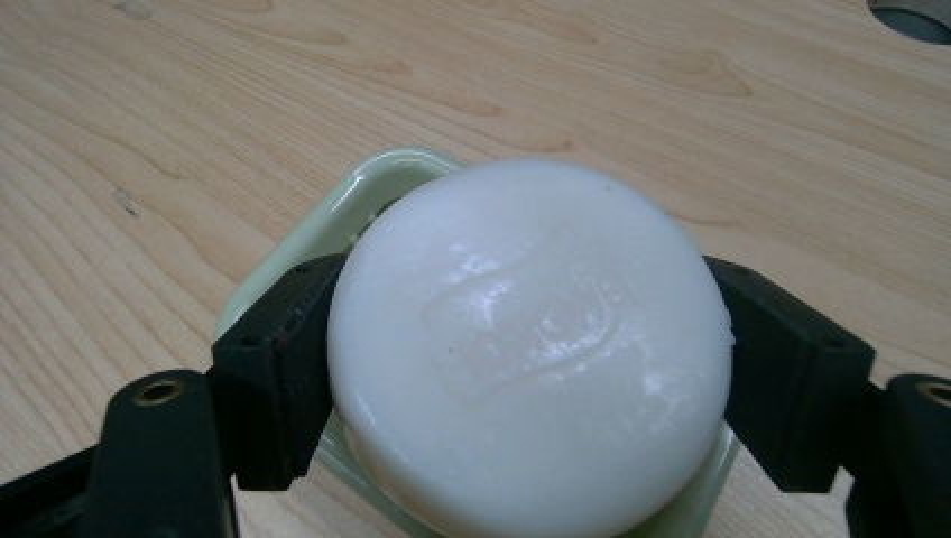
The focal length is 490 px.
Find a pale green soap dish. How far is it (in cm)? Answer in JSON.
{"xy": [398, 169], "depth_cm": 14.6}
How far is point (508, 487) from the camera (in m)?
0.06
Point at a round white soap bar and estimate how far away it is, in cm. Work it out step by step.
Position in the image: (532, 341)
Endpoints: (330, 348), (730, 348)
Size in pixels = 730 - 330 = 400 px
Real size ≈ 6.2 cm
Distance = focal length × real size / size in pixels = 490 × 6.2 / 400 = 7.6 cm
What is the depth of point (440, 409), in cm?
6.8
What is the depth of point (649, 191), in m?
0.17
